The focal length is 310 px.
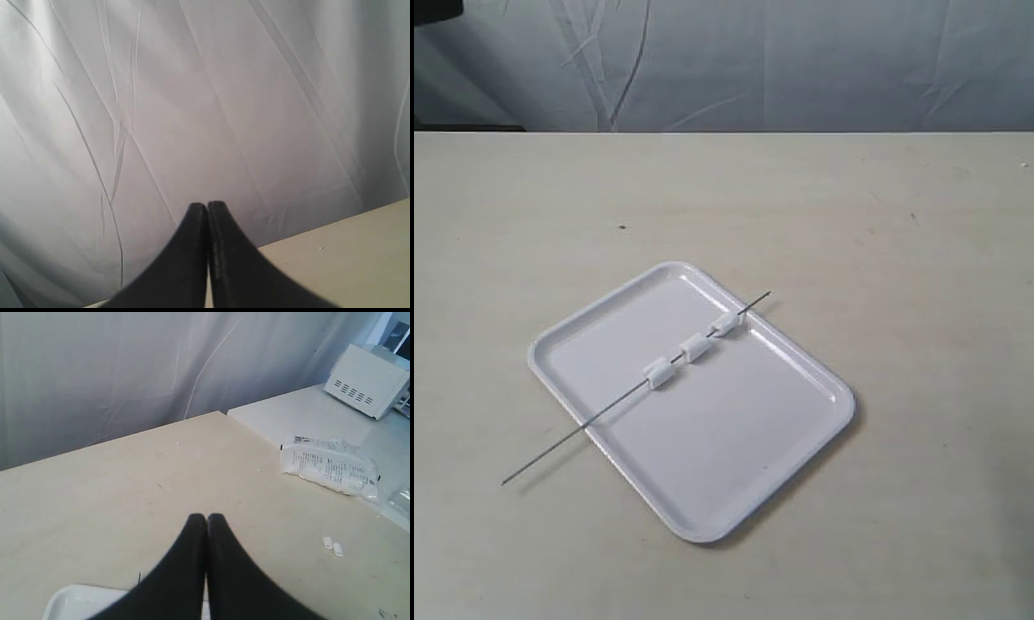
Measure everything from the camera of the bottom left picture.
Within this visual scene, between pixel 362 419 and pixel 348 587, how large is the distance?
104.6 centimetres

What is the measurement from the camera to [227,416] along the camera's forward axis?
3.431ft

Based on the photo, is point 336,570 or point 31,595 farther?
point 336,570

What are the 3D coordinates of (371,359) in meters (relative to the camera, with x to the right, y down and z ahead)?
(0.733, -0.401, 1.391)

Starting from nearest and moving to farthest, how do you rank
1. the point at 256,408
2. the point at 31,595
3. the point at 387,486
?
the point at 31,595 < the point at 387,486 < the point at 256,408

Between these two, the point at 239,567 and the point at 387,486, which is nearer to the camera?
the point at 239,567

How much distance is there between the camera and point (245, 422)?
3.400 feet

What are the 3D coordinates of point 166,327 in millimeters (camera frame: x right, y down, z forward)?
(-94, -316, 804)

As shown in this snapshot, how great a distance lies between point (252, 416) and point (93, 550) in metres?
0.733

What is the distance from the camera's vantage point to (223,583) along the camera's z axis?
72mm

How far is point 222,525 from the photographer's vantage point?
10.3 cm

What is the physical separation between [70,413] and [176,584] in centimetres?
76.5

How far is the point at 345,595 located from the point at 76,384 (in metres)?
0.710

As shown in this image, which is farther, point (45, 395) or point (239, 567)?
point (45, 395)

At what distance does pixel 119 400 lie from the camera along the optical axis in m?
0.843

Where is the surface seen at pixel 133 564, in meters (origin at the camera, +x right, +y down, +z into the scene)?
(-0.112, 0.179, 0.504)

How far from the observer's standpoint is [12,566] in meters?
0.445

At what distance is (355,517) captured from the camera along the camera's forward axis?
0.819 metres

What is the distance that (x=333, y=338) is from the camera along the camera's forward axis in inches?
60.38

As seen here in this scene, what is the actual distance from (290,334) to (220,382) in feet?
1.217

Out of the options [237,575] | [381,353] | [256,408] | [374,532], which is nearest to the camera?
[237,575]

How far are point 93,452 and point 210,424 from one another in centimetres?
38.8

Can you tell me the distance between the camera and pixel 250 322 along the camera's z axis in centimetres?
102.6
